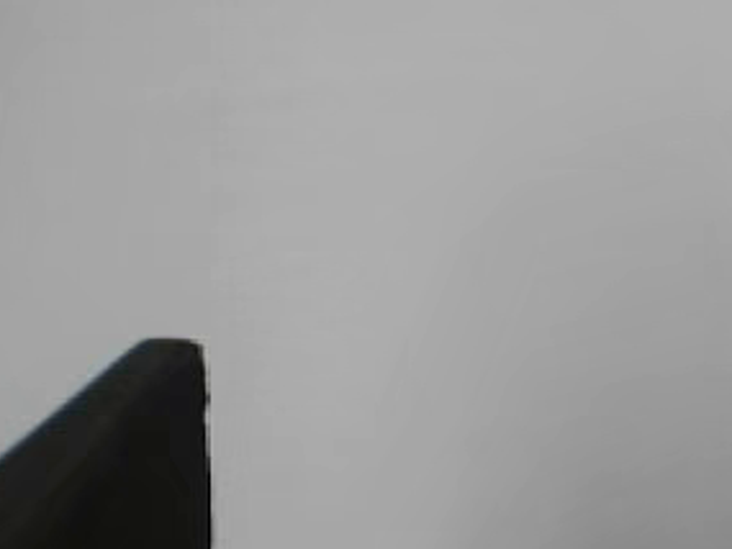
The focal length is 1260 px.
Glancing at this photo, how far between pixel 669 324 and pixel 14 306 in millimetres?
200

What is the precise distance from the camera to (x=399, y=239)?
1.329 feet

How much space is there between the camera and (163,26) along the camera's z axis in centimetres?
46.3

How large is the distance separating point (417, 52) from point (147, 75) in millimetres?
94

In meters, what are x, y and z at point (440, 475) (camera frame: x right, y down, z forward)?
(0.021, 0.057, 0.364)

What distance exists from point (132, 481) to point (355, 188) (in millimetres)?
316

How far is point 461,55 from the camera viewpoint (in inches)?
17.44

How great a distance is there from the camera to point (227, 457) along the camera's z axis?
0.374 metres

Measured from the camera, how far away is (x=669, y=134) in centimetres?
41.5

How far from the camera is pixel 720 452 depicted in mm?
357

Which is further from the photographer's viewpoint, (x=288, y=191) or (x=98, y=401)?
(x=288, y=191)

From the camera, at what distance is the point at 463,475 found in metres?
0.363

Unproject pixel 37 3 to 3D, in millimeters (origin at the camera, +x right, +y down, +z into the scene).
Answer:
(-118, -99, 474)

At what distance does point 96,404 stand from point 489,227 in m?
0.304

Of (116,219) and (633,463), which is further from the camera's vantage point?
(116,219)

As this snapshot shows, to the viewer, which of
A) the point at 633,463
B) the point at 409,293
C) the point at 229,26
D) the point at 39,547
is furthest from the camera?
the point at 229,26

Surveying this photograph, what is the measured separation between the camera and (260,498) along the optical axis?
0.366 metres

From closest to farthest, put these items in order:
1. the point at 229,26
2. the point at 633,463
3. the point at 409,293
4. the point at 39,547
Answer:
the point at 39,547, the point at 633,463, the point at 409,293, the point at 229,26

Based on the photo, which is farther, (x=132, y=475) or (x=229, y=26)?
(x=229, y=26)

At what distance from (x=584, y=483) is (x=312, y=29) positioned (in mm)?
195

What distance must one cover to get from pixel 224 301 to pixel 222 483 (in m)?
0.059

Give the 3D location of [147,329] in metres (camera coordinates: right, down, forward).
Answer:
(-0.065, 0.016, 0.399)

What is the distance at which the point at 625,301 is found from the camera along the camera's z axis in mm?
385
